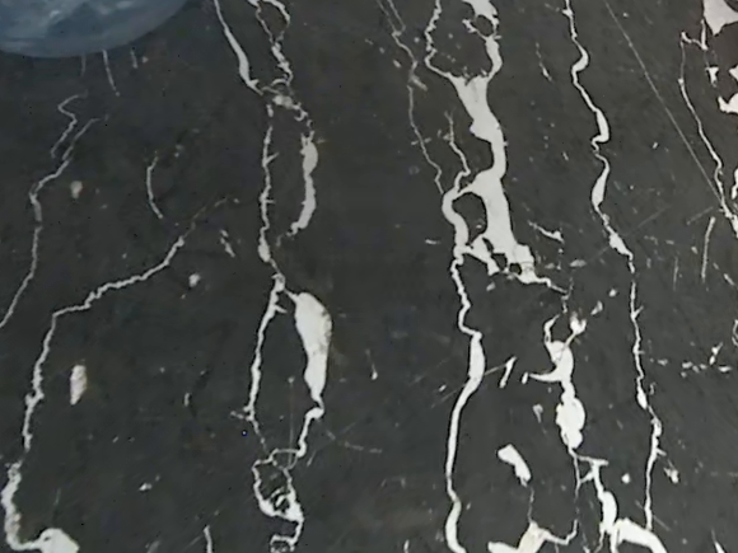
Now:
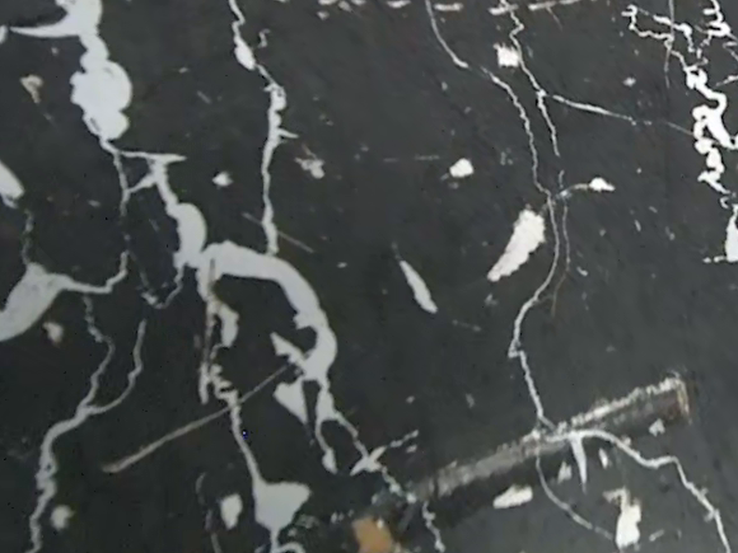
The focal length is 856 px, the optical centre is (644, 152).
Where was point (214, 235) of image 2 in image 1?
[620, 514]
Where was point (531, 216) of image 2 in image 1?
out of view
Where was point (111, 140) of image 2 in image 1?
[573, 448]
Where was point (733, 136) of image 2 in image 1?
out of view
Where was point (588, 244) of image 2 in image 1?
out of view
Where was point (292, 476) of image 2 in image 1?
out of view
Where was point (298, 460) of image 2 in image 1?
out of view
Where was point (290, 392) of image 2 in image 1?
out of view
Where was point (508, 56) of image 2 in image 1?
out of view
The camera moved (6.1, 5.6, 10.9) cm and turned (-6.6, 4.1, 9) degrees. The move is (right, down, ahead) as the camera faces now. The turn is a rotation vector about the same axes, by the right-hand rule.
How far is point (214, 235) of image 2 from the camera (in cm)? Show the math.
Same point in image 1: (620, 514)
Lens distortion: small, but non-square pixels can throw off triangulation
Estimated depth ≈ 14.4 cm
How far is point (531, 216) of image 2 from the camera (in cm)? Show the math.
Same point in image 1: out of view, so can't triangulate
Estimated depth ≈ 16.6 cm
